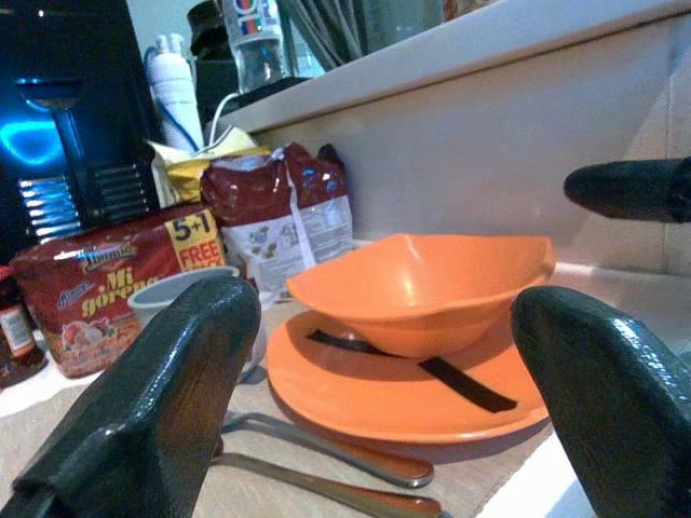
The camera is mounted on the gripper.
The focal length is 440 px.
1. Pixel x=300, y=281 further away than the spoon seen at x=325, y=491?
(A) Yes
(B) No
A
